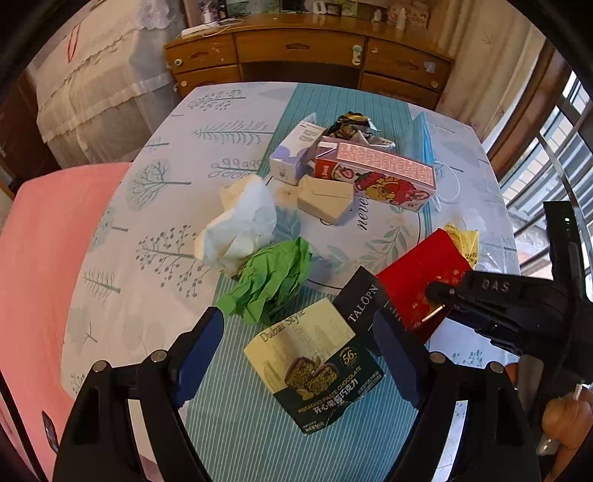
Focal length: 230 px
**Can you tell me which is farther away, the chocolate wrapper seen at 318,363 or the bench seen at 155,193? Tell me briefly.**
The bench, by depth.

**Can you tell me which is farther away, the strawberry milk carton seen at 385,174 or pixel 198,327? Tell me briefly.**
The strawberry milk carton seen at 385,174, by depth.

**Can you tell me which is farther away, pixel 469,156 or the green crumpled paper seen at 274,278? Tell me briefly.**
Pixel 469,156, by depth.

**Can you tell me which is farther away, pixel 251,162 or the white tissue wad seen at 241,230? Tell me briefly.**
Pixel 251,162, by depth.

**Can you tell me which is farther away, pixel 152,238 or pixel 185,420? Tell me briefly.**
Pixel 152,238, by depth.

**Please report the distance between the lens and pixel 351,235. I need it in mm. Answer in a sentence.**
It's 239 mm away.

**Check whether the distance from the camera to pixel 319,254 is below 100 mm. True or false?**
false

